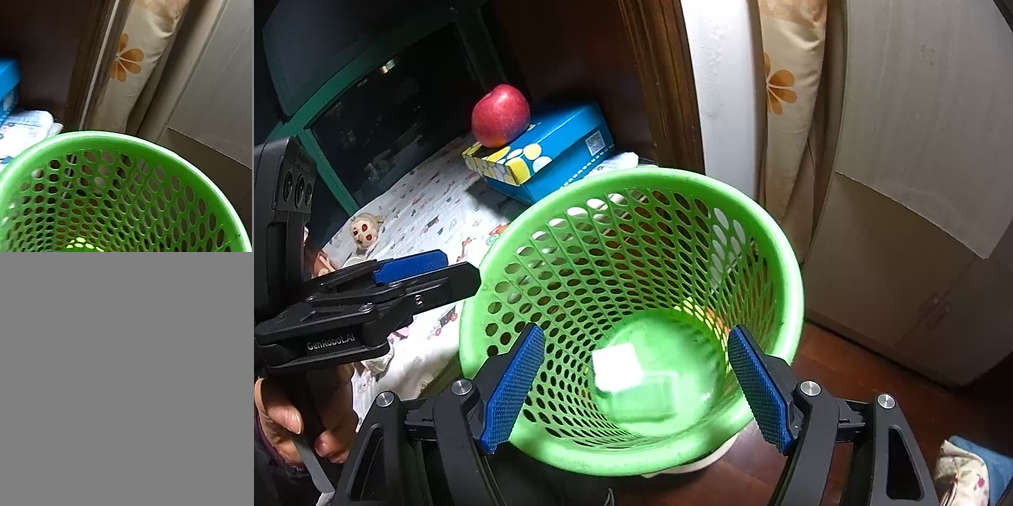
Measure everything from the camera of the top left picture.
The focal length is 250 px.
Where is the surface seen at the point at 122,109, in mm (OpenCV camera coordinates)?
(-10, -49, 730)

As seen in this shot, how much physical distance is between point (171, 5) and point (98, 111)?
37.5 cm

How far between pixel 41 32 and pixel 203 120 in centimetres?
43.0

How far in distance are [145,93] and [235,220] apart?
2.079ft

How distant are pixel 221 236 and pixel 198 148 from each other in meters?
0.392

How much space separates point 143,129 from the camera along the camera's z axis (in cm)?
87.3

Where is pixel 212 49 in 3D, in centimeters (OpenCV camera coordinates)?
(18.8, -17.4, 51.5)

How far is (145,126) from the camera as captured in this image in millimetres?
857

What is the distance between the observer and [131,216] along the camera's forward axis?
0.355 metres

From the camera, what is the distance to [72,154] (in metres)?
0.289

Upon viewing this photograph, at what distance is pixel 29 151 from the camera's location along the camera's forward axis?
233 mm

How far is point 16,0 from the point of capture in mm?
287

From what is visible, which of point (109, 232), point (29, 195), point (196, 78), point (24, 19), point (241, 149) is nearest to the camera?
point (29, 195)

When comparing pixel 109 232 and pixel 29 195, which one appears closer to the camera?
pixel 29 195

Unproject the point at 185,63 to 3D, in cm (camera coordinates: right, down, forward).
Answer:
(14.9, -16.2, 61.6)

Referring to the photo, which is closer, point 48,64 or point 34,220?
point 34,220

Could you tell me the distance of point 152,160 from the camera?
0.314 m

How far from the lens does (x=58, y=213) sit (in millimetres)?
320

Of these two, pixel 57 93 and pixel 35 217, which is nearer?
pixel 35 217

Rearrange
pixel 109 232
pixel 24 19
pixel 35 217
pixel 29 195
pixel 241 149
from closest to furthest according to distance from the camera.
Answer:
pixel 29 195 → pixel 35 217 → pixel 24 19 → pixel 109 232 → pixel 241 149

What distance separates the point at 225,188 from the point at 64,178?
1.870 ft

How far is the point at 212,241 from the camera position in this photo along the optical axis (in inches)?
11.06

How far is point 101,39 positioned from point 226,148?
1.452 feet
